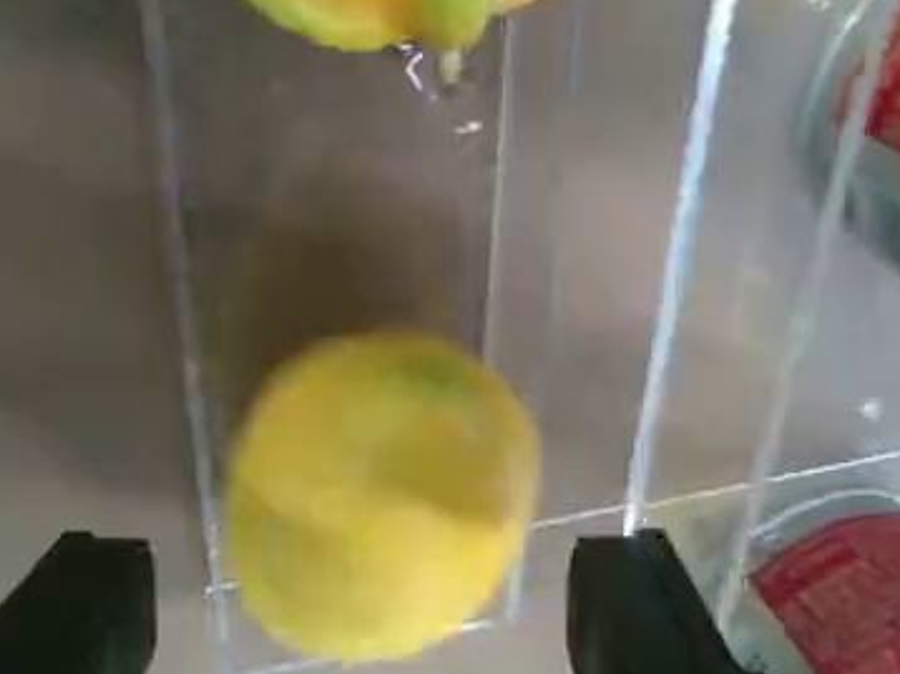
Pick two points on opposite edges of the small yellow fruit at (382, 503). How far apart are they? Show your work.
True size: about 6.8 cm
Opposite edges: (382, 333), (382, 660)
Apparent size = 660 - 333 = 327 px
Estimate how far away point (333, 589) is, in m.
0.19
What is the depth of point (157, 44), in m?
0.18
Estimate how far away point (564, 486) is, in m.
0.28
